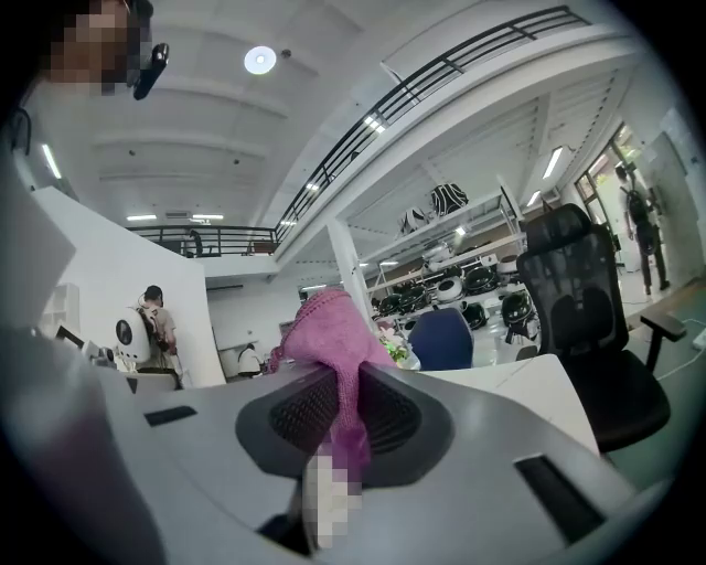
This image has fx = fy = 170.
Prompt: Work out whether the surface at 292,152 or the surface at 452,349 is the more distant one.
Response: surface at 292,152

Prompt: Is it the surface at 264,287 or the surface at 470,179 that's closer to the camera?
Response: surface at 470,179

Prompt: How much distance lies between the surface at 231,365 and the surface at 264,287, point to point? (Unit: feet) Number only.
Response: 8.2

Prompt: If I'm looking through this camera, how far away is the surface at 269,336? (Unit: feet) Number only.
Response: 15.3

